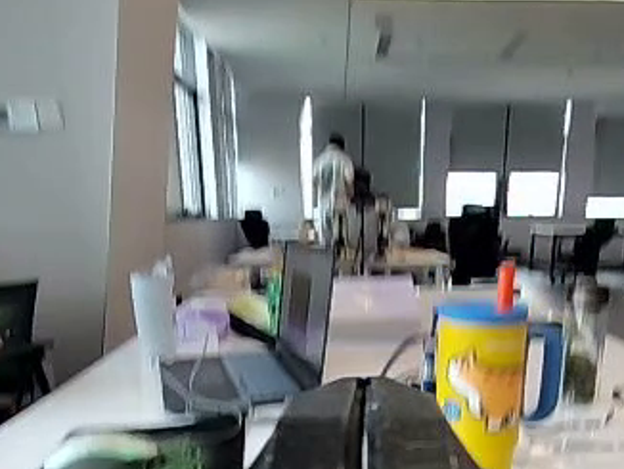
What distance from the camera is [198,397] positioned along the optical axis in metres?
0.887

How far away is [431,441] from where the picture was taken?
0.220 ft

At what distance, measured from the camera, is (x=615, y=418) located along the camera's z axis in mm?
760

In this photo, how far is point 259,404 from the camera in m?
0.861

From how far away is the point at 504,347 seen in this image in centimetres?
50.0

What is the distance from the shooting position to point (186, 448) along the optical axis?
2.318ft
